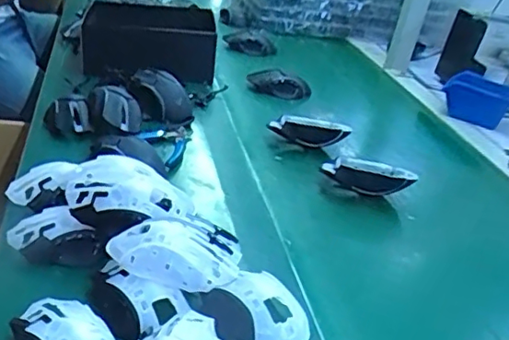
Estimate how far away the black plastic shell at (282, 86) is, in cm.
104.8
